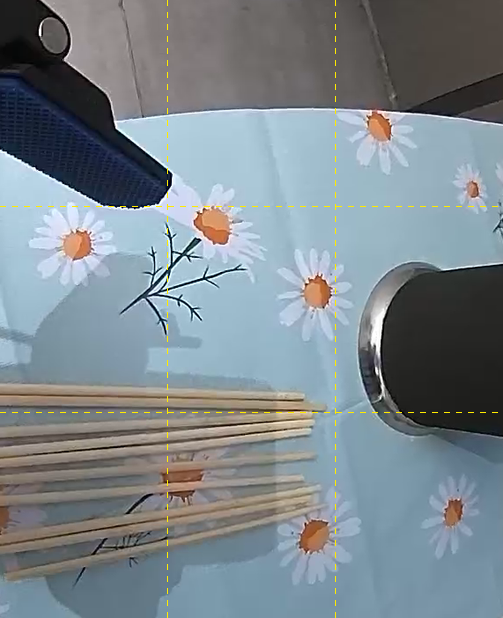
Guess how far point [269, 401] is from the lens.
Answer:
30.6 centimetres
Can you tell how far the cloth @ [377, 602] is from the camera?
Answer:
33.5 centimetres
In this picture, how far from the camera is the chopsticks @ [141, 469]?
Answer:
26.3 centimetres
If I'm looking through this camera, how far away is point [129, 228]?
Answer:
27.5 centimetres
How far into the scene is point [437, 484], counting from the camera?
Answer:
37.2 centimetres
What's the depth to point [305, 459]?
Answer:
31.3 centimetres
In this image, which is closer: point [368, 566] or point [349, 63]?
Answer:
Point [368, 566]
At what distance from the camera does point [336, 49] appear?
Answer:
154.2 centimetres
